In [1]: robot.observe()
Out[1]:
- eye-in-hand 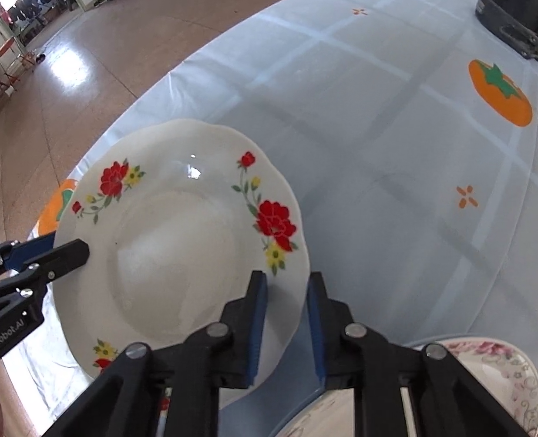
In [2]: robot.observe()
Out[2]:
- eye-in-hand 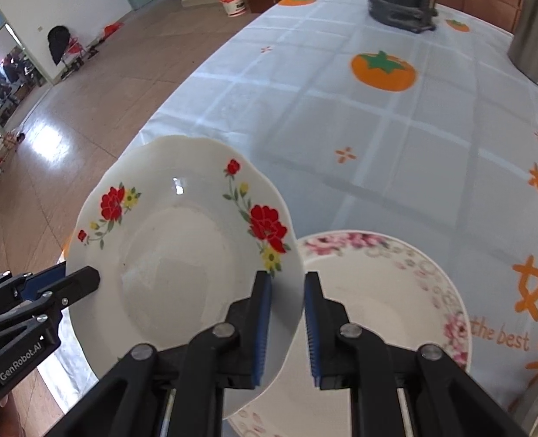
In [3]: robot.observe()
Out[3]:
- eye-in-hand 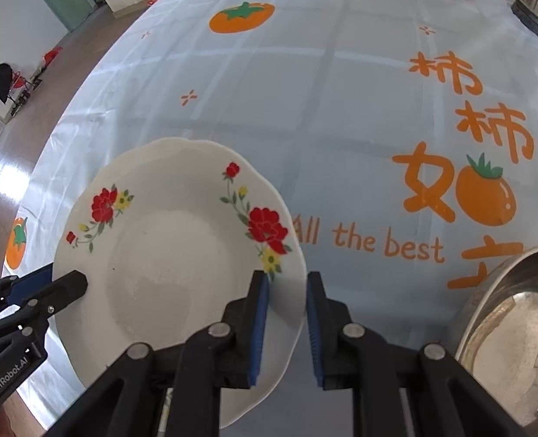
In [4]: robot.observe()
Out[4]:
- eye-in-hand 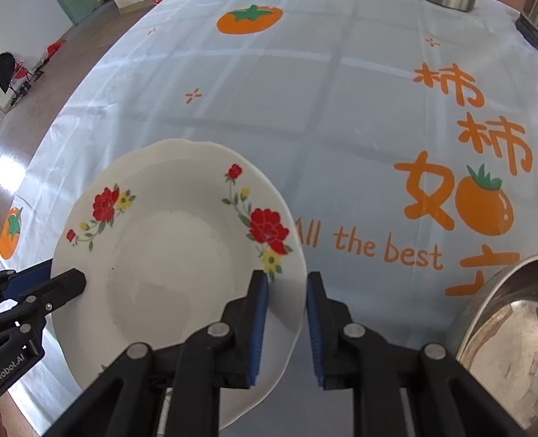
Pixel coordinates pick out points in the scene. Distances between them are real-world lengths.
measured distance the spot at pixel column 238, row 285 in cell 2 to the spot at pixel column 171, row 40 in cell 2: 3146 mm
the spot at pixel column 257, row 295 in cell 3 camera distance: 101 mm
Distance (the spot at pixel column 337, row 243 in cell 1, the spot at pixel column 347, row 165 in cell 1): 53 mm
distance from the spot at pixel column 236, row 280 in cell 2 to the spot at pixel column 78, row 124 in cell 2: 2958 mm
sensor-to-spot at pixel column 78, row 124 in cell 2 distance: 2117 mm
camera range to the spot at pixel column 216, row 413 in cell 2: 51 mm
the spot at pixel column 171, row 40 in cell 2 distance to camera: 2329 mm
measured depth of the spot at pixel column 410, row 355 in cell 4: 68 mm
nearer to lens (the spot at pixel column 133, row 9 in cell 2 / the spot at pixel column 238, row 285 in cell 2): The spot at pixel column 238, row 285 in cell 2
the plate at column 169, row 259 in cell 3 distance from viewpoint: 161 mm
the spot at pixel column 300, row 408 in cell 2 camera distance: 160 mm
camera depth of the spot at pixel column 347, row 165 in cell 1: 167 mm
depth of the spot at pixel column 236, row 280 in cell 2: 147 mm
